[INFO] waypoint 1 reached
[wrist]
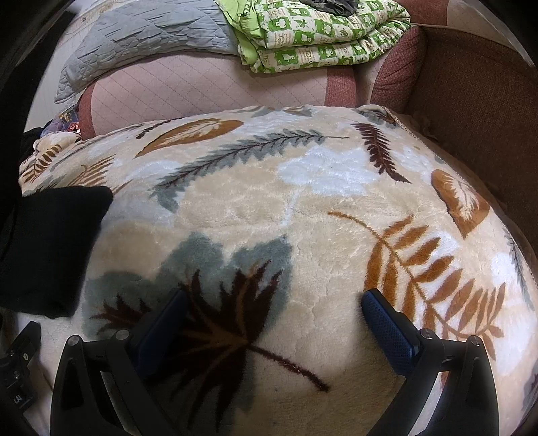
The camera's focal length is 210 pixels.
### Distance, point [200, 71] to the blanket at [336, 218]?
454 mm

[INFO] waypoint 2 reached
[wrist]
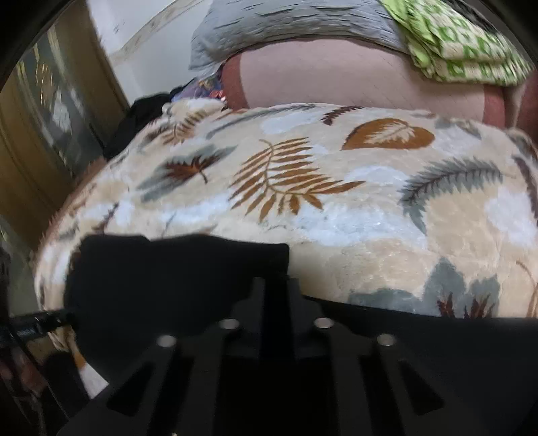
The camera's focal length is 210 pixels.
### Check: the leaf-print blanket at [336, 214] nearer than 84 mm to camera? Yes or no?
no

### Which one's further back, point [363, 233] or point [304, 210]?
point [304, 210]

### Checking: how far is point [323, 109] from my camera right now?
354 mm

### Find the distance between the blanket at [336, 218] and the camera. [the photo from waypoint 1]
145 mm

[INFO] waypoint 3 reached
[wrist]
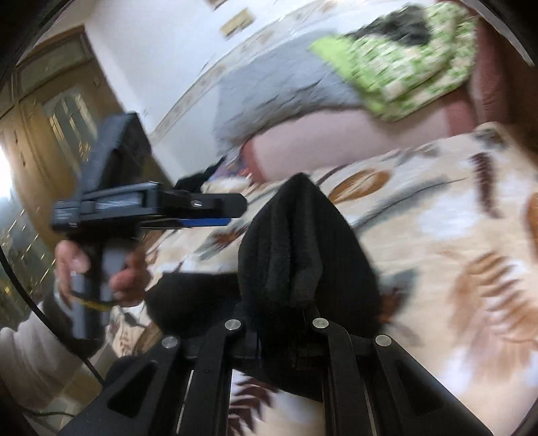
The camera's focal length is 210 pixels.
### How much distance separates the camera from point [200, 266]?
450 mm

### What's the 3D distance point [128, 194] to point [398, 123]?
574 mm

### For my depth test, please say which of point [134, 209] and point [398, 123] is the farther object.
point [398, 123]

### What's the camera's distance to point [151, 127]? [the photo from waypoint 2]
573 mm

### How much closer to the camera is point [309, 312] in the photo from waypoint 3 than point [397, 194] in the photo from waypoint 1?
81 mm

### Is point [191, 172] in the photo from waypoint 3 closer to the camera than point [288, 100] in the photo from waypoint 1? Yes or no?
no

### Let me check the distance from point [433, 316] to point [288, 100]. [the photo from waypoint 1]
478 mm

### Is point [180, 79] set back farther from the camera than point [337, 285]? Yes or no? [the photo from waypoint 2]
yes

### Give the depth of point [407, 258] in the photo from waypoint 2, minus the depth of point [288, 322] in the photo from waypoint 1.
37 mm

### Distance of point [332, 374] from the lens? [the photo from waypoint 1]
78 mm

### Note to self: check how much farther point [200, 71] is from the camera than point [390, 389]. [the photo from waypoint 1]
273 mm

